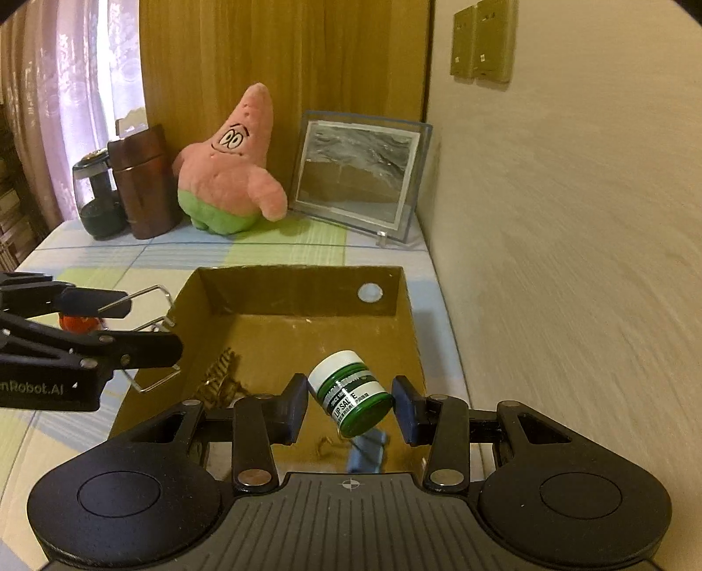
Point (180, 385) lies at roughly 0.27 m from the camera.
Point (446, 179) lies at roughly 0.38 m from the camera.
Point (541, 336) lies at roughly 0.17 m from the camera.
Point (376, 235) lies at roughly 0.47 m from the camera.
Point (541, 347) lies at roughly 0.17 m from the camera.
Point (498, 284) lies at roughly 0.24 m from the camera.
Seen from the camera, point (524, 349) lies at a depth of 0.19 m.
